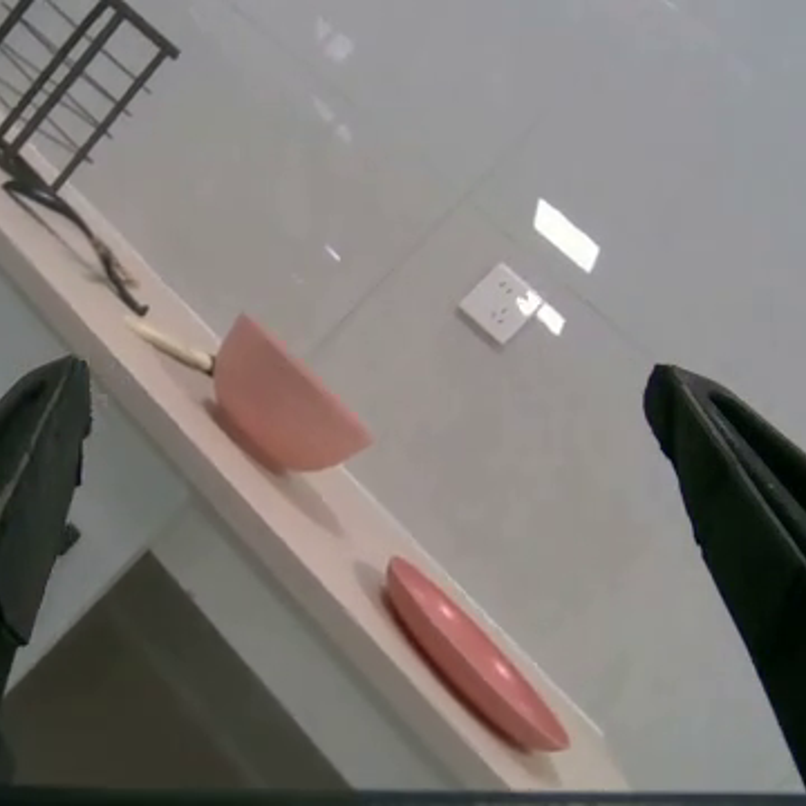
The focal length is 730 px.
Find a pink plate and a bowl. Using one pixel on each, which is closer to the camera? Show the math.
Pink plate: at (473, 668), depth ≈ 42.9 cm
Bowl: at (285, 417), depth ≈ 52.5 cm
Comparison: 42.9 < 52.5
Closer: pink plate
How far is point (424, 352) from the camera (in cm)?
100.5
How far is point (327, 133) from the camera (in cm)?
107.8
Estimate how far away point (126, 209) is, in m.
1.142
